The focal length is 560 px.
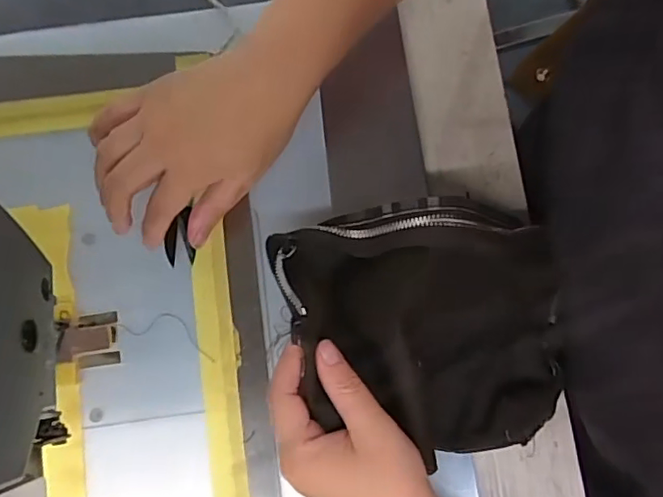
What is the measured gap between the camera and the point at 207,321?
1.210 feet

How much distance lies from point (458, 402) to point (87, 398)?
0.237 meters

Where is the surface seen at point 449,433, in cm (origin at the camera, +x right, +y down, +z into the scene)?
(7.5, 11.8, 35.3)

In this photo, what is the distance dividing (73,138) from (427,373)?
29.0cm

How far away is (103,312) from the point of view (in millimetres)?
372

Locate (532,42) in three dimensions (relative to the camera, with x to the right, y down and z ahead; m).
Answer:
(0.366, -0.376, 1.007)

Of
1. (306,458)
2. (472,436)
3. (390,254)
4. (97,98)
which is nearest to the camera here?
(306,458)

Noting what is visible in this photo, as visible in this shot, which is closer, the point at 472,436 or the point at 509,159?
the point at 472,436

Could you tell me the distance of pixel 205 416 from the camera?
360 mm

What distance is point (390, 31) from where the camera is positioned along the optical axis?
16.36 inches

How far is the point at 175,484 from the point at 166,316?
0.107m

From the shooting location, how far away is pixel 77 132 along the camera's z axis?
0.392m

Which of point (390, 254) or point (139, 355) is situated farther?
point (139, 355)

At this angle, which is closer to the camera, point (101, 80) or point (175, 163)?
point (175, 163)

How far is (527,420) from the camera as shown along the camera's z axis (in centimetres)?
35.7

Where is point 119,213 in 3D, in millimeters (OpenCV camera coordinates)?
(-127, -21, 336)

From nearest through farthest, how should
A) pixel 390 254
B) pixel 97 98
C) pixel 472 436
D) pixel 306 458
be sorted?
pixel 306 458 → pixel 390 254 → pixel 472 436 → pixel 97 98

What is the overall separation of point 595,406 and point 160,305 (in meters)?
0.272

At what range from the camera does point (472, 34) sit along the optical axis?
1.350ft

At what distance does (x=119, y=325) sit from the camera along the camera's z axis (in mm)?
371

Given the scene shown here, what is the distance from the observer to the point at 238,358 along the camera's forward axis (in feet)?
1.199

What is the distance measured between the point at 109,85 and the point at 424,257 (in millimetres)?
259

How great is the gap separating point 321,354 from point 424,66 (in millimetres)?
237
